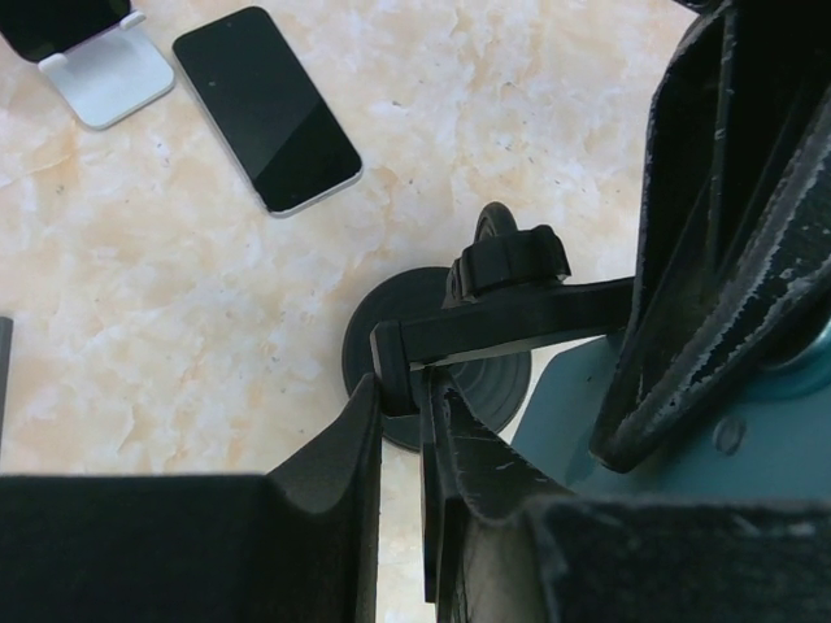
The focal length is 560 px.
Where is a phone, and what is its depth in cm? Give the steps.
Pixel: (291, 146)
Opposite edges: (224, 135), (311, 82)
Size in pixels = sqrt((311 - 224)^2 + (135 - 82)^2) = 102 px
Actual size ≈ 6.9 cm
Distance = focal length * actual size / size in pixels = 560 * 6.9 / 102 = 37.9 cm
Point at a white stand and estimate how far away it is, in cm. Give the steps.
Pixel: (111, 77)
Opposite edges: (65, 98), (157, 50)
Size in pixels = sqrt((157 - 65)^2 + (98 - 50)^2) = 104 px
Actual size ≈ 6.6 cm
Distance = focal length * actual size / size in pixels = 560 * 6.6 / 104 = 35.5 cm
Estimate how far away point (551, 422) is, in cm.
14.2
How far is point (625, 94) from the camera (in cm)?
40.9
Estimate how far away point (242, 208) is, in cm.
35.7
